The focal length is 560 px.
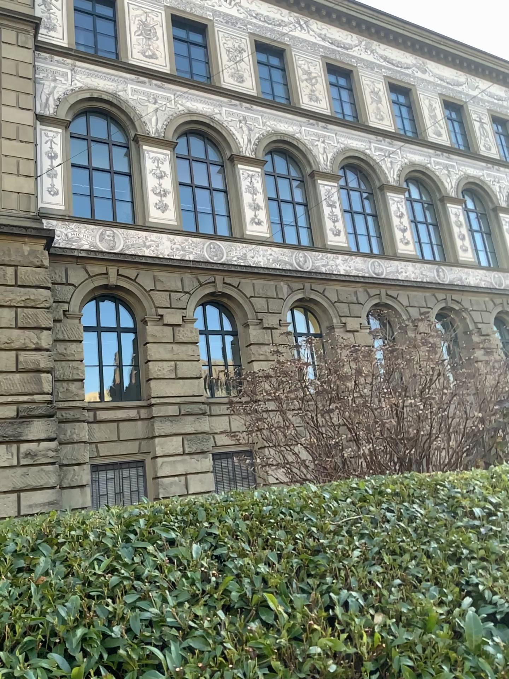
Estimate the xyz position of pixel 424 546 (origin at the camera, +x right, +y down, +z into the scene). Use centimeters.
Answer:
(56, 70, 184)

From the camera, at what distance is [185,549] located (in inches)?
66.1

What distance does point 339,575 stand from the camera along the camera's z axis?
1.65 metres

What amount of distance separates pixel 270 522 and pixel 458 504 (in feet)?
2.59

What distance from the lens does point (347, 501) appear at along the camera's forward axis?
2.18m

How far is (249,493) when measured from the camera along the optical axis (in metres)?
2.27

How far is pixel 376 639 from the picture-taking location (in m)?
1.37

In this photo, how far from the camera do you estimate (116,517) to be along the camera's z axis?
6.14 feet

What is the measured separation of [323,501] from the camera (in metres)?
2.17

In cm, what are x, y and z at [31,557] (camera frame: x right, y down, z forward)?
(-60, 61, 153)

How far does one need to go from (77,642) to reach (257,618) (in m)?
0.44

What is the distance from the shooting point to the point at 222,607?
1435mm

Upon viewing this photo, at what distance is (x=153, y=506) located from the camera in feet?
6.82

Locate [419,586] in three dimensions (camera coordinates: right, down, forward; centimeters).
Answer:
(47, 72, 161)
